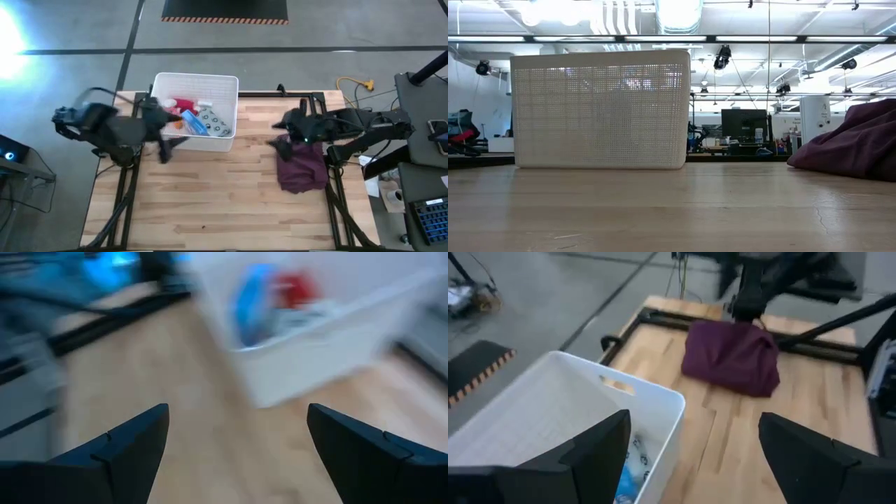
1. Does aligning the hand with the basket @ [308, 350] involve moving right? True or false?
true
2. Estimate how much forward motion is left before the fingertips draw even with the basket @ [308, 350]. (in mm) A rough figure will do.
The basket @ [308, 350]: 206 millimeters.
